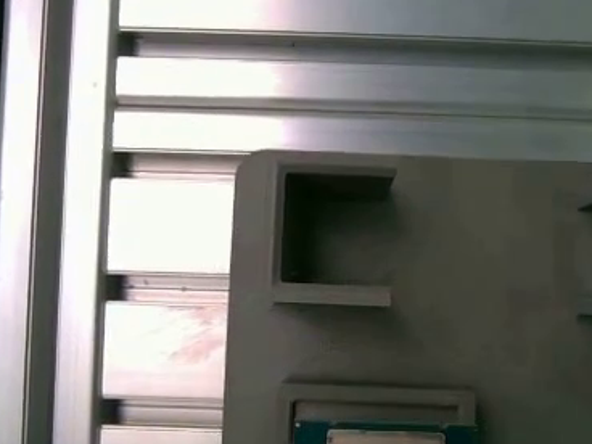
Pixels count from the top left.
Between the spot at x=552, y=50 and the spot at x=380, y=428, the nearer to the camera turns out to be the spot at x=380, y=428.
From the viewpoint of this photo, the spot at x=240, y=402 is 0.194 m away.
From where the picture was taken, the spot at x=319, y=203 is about 0.200 m away.
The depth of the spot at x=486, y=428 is 0.188 m.
